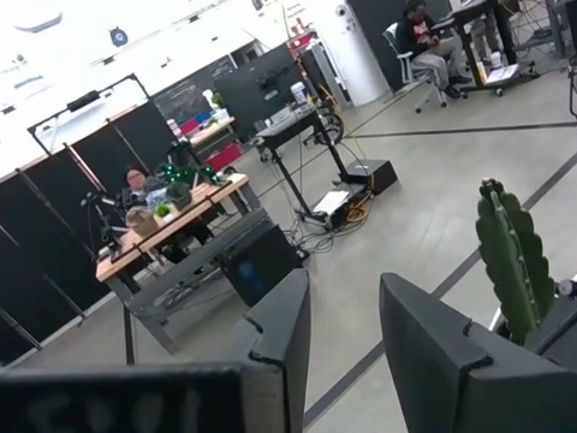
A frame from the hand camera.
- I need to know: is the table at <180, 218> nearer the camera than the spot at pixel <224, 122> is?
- yes
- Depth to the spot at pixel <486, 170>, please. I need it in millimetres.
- ~2730 millimetres
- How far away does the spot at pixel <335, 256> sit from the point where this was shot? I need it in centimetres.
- ~283.7 centimetres
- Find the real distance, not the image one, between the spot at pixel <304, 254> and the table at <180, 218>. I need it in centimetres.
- ~98.0 centimetres
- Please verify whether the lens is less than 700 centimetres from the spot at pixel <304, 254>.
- yes
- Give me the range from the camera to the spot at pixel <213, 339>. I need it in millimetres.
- ~2725 millimetres
